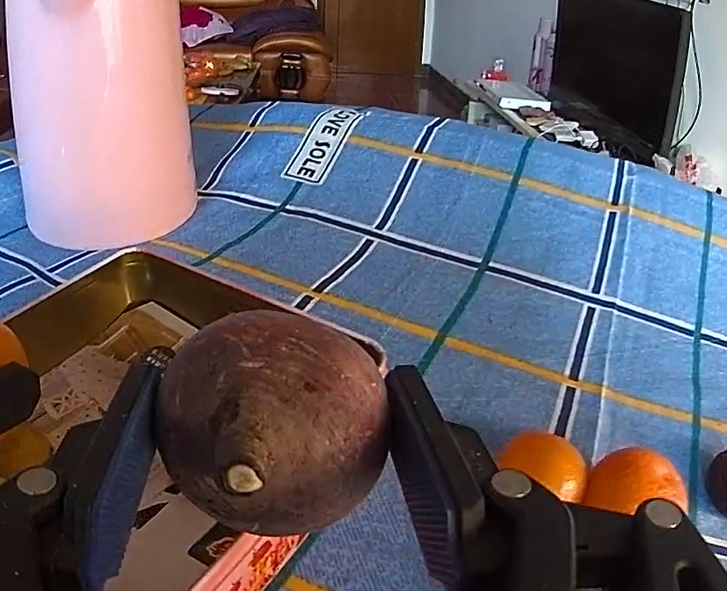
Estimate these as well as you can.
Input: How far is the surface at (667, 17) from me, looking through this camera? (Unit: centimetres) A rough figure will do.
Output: 122
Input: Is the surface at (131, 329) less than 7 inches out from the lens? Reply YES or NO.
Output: NO
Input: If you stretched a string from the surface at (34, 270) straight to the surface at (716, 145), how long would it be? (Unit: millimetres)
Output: 1677
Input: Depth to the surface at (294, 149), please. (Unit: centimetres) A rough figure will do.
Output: 43
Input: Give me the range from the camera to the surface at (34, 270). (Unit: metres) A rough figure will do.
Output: 0.30
